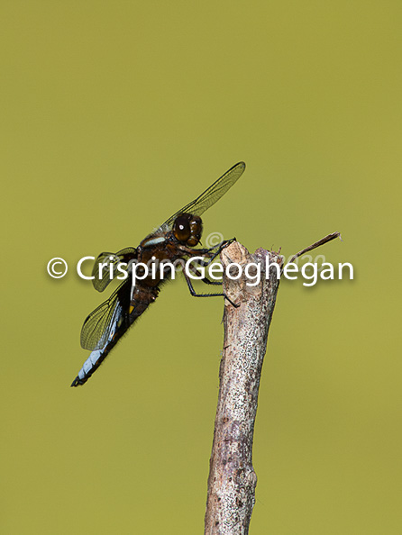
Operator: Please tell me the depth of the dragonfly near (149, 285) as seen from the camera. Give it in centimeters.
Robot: 19.4 centimeters
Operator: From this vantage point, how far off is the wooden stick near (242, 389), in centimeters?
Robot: 15.1 centimeters
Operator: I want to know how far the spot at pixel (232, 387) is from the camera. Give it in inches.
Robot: 6.0 inches
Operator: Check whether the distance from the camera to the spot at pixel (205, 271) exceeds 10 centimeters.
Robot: yes
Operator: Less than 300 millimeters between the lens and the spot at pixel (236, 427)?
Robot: yes
